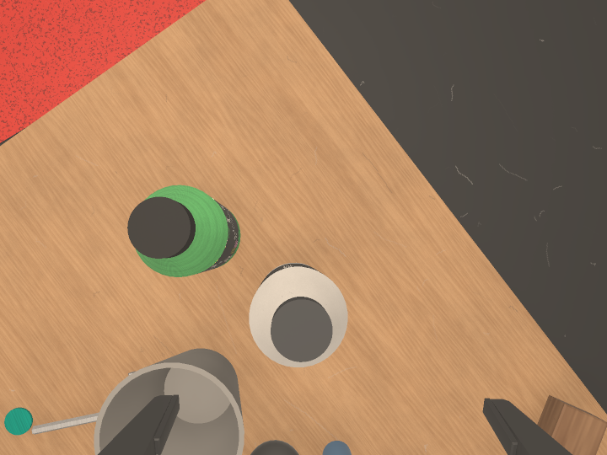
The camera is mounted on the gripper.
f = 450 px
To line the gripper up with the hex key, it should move 18.3cm to the left and 15.9cm down.
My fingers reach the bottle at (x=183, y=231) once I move 6.5cm to the left, 1.1cm up and 11.6cm forward.
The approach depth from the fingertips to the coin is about 19.5cm.
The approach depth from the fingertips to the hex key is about 19.4cm.
